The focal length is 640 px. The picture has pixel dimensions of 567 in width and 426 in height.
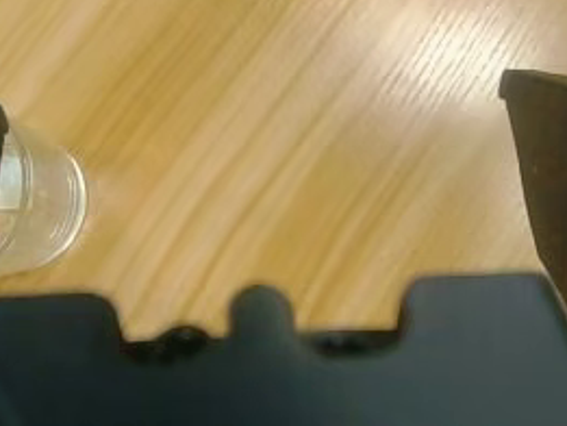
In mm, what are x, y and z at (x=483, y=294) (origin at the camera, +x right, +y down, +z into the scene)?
(17, 7, 58)

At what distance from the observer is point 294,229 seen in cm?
29.9

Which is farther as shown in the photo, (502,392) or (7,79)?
(7,79)

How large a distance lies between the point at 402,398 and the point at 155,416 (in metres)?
0.02

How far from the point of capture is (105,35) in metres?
0.30

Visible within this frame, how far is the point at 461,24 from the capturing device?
0.30m

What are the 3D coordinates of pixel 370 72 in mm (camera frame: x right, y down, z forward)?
(41, -66, 302)

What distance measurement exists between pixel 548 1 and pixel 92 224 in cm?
24.0

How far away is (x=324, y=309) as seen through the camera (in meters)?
0.30

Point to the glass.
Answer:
[44, 203]

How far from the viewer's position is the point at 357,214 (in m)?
0.30

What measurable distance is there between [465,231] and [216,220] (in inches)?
4.50

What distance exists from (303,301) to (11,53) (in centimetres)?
18.1

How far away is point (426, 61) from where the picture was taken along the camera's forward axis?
0.30 m

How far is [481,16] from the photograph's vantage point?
304 mm

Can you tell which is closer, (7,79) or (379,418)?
(379,418)

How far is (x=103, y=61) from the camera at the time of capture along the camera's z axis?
0.30 metres
